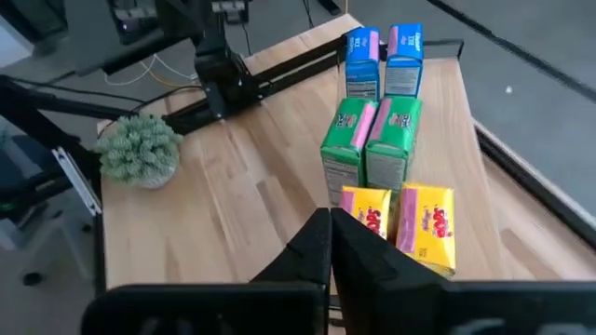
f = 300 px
Checking: how far is pixel [430, 265] from my camera right now?
roughly 0.22 m
the depth at pixel [535, 45]?
roughly 1.90 m
Which sits further from the lens, pixel [492, 78] or pixel [298, 268]?
pixel [492, 78]
